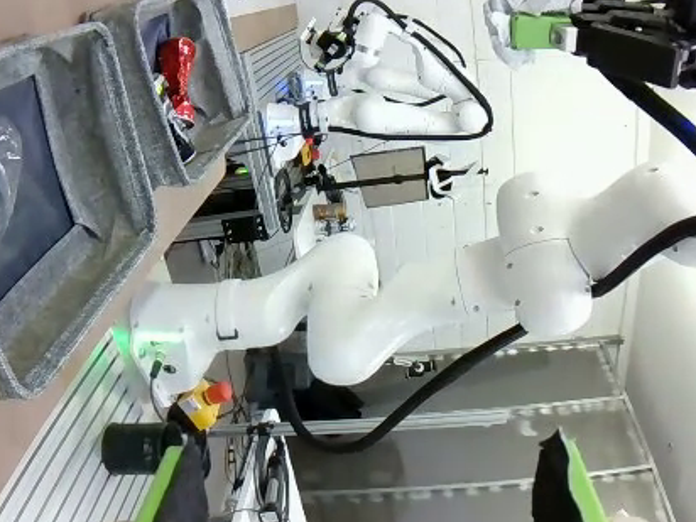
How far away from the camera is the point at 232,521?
3.515ft

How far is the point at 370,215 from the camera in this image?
12.830 ft

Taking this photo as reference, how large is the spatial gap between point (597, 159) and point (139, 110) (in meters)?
3.62

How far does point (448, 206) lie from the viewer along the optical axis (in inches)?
152.90

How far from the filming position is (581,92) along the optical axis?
353.8 cm

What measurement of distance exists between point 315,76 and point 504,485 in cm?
257.5

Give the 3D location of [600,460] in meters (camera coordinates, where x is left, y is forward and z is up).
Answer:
(-1.629, 3.561, -1.260)

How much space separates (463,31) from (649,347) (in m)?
2.37

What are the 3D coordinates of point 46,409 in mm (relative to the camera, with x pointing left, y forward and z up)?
(271, 493, -131)

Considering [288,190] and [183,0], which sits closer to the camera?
[183,0]

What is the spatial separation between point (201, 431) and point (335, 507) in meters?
2.64

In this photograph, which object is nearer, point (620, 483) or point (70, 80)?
point (70, 80)

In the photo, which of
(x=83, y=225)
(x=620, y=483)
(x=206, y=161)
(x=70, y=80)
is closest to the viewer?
(x=70, y=80)

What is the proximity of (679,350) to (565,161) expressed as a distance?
138.8 centimetres

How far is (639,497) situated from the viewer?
329.2 cm

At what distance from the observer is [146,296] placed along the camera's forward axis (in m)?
0.96

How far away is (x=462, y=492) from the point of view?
345.4cm

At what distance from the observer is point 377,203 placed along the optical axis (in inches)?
117.03

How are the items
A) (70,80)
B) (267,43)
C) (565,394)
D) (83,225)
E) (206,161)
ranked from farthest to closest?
(565,394) → (267,43) → (206,161) → (83,225) → (70,80)

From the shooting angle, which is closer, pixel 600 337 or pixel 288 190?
pixel 288 190

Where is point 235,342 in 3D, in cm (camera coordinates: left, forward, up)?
(17.8, 95.5, -12.8)

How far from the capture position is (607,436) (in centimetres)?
371.1

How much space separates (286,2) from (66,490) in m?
2.41
